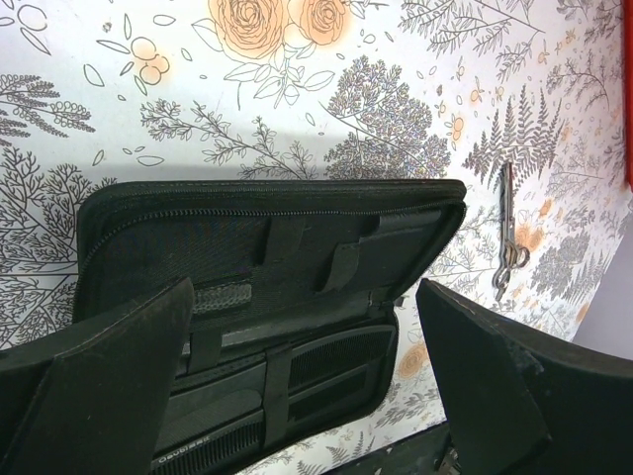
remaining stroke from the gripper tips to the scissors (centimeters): 17.3
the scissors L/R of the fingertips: right
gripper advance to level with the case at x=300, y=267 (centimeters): 4.5
